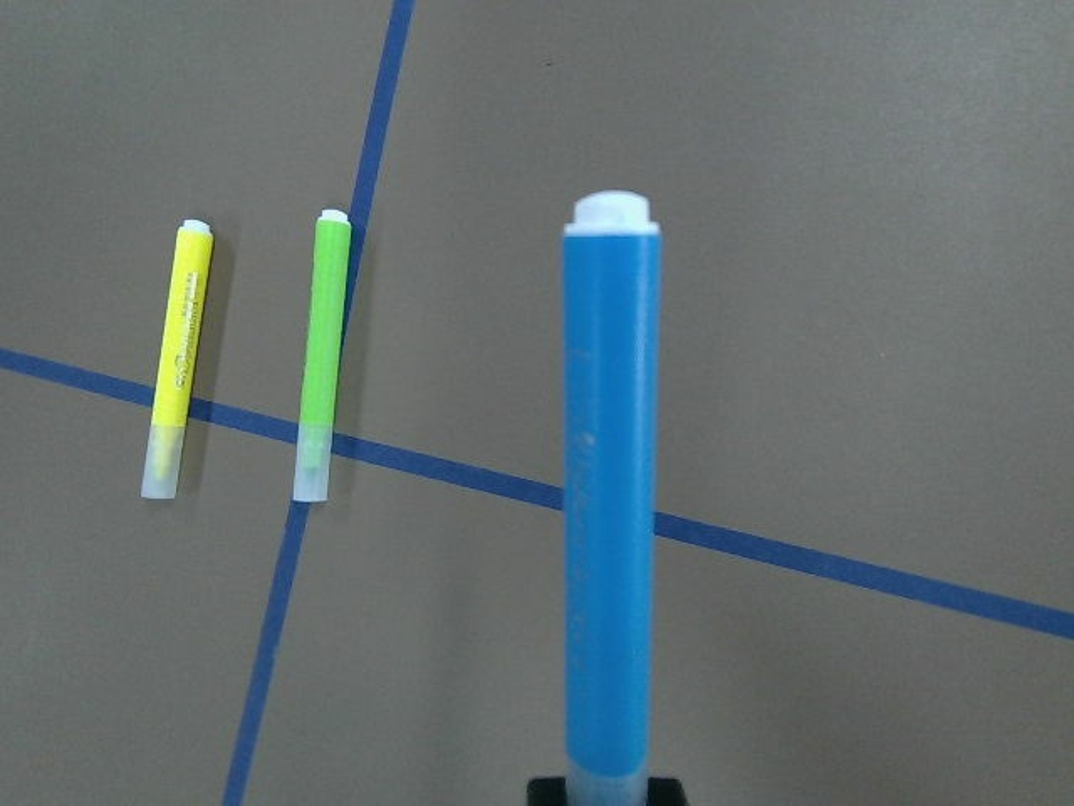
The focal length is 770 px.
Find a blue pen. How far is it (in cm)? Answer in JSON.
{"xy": [613, 239], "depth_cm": 10.9}
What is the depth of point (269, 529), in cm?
36.7
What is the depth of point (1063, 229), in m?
0.302
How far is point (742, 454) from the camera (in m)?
0.324
